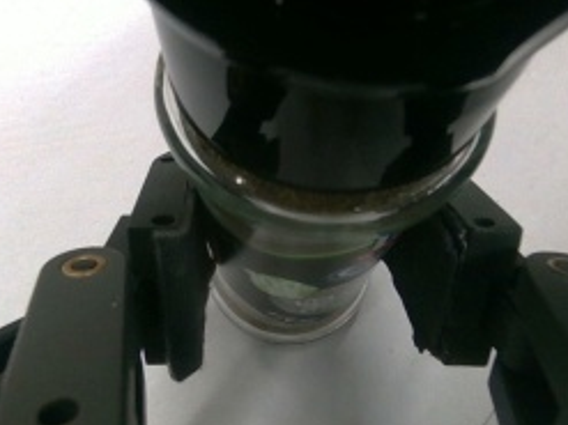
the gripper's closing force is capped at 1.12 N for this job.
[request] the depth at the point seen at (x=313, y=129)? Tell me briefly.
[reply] Estimated at 3.8 centimetres.
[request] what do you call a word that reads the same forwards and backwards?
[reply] it's called a palindrome.
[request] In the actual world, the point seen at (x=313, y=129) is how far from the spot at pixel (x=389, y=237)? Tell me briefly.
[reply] Around 3.2 centimetres.
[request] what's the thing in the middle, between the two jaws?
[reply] a clear glass container
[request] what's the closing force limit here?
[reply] the closing force is capped at 1.12 N.
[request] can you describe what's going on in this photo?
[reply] two black gripper jaws are on either side of a clear, round glass container standing on a pale surface. a large, shiny black object fills the top of the view, right above or in the container's opening.
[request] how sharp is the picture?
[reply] fairly soft and grainy
